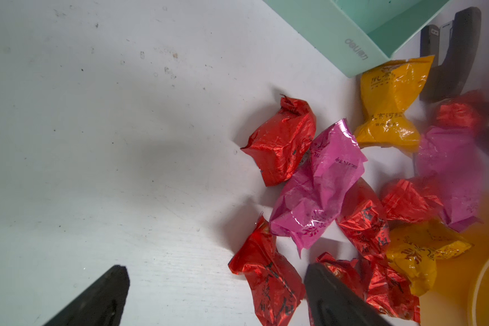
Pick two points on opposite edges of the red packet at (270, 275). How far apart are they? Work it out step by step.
Actual size ~ 4.3 cm
Edge pixels: (250, 287), (290, 264)
Apparent size = sqrt((290 - 250)**2 + (287 - 264)**2) = 46 px
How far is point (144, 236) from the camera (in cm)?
15.9
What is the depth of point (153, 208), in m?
0.162
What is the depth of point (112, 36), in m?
0.152
